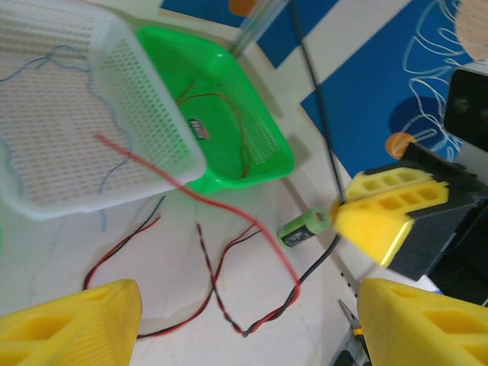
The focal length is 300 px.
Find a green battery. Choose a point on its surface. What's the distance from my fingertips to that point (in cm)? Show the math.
Where the fingertips would meet: pixel (249, 294), depth ≈ 9.4 cm
Green battery: pixel (313, 223), depth ≈ 57.9 cm
Ahead = object depth − fingertip depth = 57.9 − 9.4 = 48.5 cm
Right of the fingertips ≈ 13.1 cm
Down from the fingertips ≈ 4.3 cm
Distance = √(ahead² + right² + down²) = √(48.5² + 13.1² + 4.3²) = 50.4 cm
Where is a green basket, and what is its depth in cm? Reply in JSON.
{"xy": [187, 60], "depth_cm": 69.8}
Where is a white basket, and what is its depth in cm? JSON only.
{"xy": [99, 84], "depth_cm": 54.8}
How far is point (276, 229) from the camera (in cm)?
65.7
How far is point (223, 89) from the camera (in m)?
0.75
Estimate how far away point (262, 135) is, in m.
0.70
